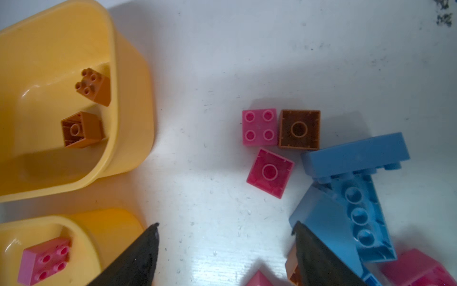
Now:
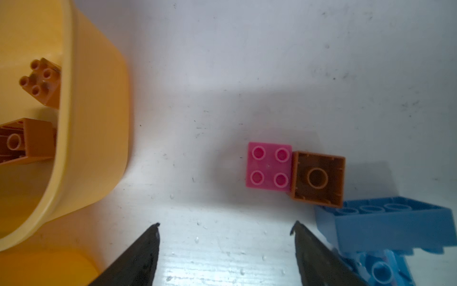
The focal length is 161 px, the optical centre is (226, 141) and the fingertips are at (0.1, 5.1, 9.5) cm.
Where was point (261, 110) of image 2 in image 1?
[254, 84]
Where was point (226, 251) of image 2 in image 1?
[235, 198]
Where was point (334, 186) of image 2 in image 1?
[312, 134]
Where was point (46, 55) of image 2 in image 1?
[89, 66]
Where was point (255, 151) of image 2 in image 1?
[247, 116]
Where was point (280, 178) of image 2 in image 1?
[268, 133]
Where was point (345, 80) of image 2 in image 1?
[322, 49]
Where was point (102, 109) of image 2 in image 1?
[135, 94]
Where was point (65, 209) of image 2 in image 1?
[113, 170]
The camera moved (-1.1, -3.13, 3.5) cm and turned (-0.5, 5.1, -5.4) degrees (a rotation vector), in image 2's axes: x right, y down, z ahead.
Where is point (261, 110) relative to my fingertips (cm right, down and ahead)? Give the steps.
Match in image 1: (254, 84)
Lens distortion: small, but non-square pixels can throw off triangulation
Estimated depth: about 14.0 cm
Right of the camera: about 3.0 cm
Down from the camera: about -2.5 cm
From the fingertips = (right, down, depth) - fingertips = (3.0, -2.5, 14.0) - (0.1, 5.1, 9.5) = (2.9, -7.6, 4.5) cm
Between the fingers? no
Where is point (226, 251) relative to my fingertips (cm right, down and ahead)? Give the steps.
Match in image 1: (235, 198)
Lens distortion: small
With the camera's turn undone = (235, 198) rotated by (0.5, -5.1, 5.4) degrees = (215, 196)
Disparity in y = 196 - 251 = -55 px
Pixels from centre = 196 - 141 = 55 px
Depth = (focal length * move down - pixels from centre * move ahead) / disparity = (161 * (-3.13) - 55 * 3.5) / (-55) = (-503.93 - 192.5) / (-55) = -696.43 / (-55) = 12.7 cm
Right of the camera: about -0.1 cm
Down from the camera: about 8.1 cm
From the fingertips = (right, down, depth) - fingertips = (-0.1, 8.1, 12.7) - (0.1, 5.1, 9.5) = (-0.2, 3.0, 3.2) cm
Between the fingers? no
